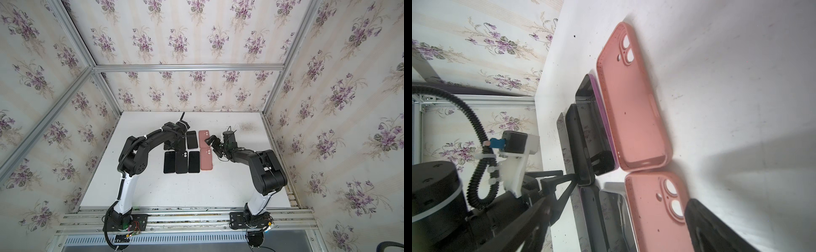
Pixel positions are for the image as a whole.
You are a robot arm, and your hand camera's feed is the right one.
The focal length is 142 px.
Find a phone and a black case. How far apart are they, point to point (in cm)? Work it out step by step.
Phone: at (562, 139), depth ≈ 36.6 cm
Black case: at (579, 139), depth ≈ 27.8 cm
Offset in the image plane ≈ 6.7 cm
Depth offset = 36.6 - 27.8 = 8.8 cm
Distance = sqrt(offset in the image plane^2 + depth offset^2) = sqrt(6.7^2 + 8.8^2) = 11.1 cm
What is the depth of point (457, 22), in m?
0.366
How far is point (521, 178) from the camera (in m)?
0.214
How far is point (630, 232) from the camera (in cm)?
17.5
